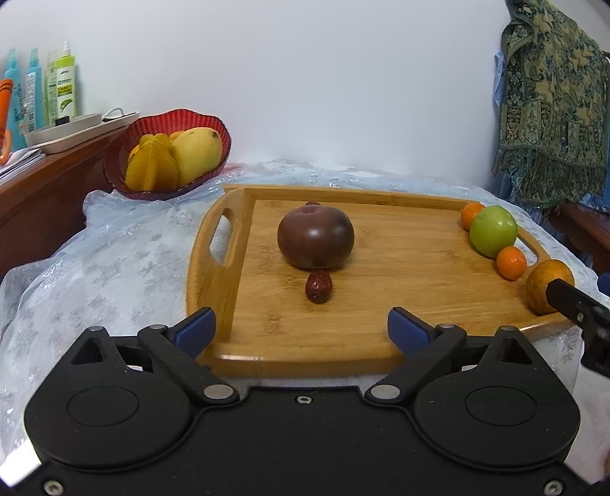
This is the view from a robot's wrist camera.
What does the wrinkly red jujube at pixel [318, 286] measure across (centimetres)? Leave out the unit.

2.1

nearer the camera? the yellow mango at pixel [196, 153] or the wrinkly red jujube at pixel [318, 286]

wrinkly red jujube

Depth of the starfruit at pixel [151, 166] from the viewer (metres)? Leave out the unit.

0.332

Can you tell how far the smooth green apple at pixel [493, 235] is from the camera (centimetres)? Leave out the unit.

26.0

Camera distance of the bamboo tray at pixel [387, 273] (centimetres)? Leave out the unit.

24.8

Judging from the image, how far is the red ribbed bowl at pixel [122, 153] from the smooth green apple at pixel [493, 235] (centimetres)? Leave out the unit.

54.7

